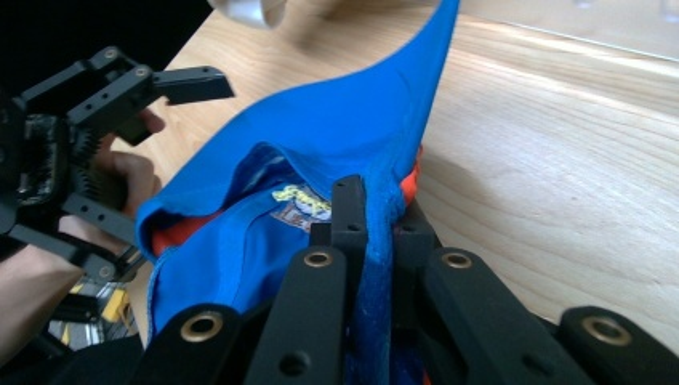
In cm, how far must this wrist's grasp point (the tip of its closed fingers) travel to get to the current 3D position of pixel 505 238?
10.3

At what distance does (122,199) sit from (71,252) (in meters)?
0.070

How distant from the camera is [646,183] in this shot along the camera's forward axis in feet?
0.518

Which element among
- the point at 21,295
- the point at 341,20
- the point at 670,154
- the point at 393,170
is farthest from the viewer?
the point at 341,20

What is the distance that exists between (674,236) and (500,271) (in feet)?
0.229

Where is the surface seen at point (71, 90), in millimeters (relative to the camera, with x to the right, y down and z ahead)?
(-145, -55, 187)

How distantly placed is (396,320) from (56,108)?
0.692 ft

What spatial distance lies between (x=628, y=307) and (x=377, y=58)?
0.225 m

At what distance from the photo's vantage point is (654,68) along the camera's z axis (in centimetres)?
17.6

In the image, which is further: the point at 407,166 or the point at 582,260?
the point at 582,260

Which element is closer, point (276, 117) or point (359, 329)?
point (359, 329)

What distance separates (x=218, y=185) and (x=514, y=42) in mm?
203

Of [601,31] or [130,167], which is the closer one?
[601,31]

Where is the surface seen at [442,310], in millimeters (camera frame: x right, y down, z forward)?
(19, 22, 64)

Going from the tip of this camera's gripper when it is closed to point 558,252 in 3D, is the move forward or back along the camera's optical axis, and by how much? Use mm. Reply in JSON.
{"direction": "forward", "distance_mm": 52}

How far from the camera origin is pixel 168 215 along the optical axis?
16.7cm

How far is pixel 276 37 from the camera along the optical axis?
0.372 m

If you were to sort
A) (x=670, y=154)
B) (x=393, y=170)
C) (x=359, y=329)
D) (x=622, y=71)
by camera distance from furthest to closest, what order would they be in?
1. (x=622, y=71)
2. (x=670, y=154)
3. (x=393, y=170)
4. (x=359, y=329)

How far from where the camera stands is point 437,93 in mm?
236

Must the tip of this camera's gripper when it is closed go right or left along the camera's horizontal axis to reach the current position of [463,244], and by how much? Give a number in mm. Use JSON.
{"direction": "right", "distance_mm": 58}

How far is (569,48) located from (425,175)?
0.364 feet

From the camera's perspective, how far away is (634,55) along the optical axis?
18.3 centimetres

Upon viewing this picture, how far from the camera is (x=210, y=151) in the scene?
191 mm

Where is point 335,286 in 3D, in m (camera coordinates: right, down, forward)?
(-0.001, 0.018, 0.065)

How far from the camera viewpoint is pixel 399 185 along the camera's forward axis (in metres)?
0.103

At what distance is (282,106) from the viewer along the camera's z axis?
20.3cm

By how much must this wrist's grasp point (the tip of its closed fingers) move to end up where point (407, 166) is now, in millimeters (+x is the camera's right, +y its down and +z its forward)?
(13, -15, 0)
